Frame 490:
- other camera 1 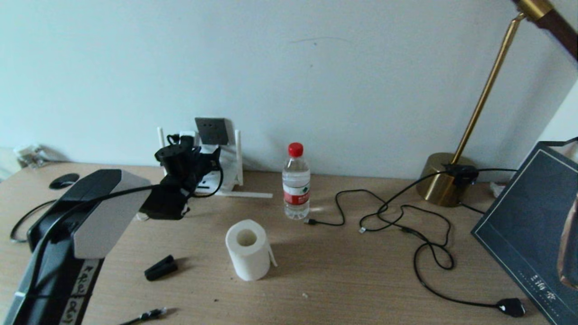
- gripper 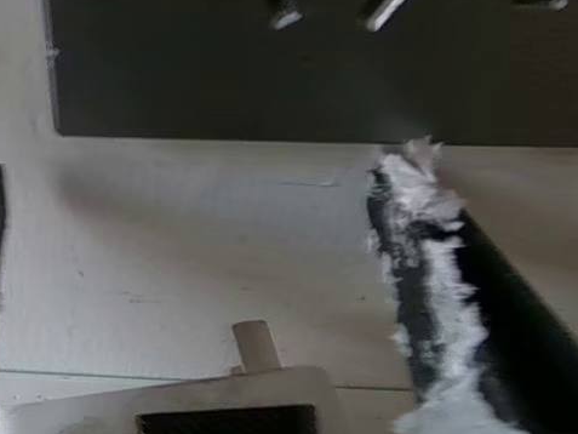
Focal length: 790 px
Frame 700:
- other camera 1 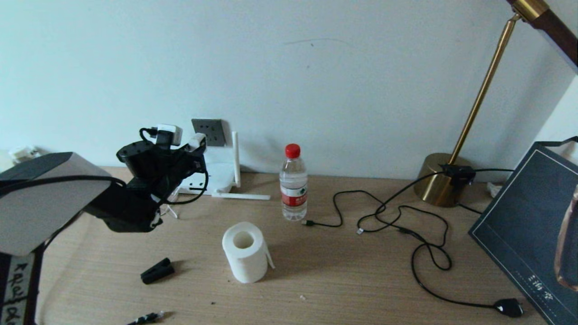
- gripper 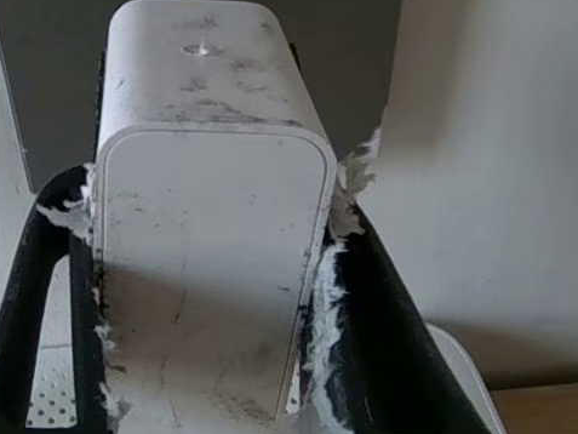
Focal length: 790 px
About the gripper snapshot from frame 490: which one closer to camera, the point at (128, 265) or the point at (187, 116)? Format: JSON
{"answer": "point at (187, 116)"}
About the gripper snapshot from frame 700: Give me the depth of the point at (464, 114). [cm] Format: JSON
{"answer_cm": 21.3}
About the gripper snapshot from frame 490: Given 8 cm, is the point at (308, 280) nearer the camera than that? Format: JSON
{"answer": false}
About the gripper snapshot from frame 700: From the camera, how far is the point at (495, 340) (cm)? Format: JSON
{"answer_cm": 27.3}
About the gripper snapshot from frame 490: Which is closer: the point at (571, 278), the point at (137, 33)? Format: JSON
{"answer": "point at (137, 33)"}
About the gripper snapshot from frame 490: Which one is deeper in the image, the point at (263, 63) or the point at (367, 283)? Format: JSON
{"answer": "point at (367, 283)"}
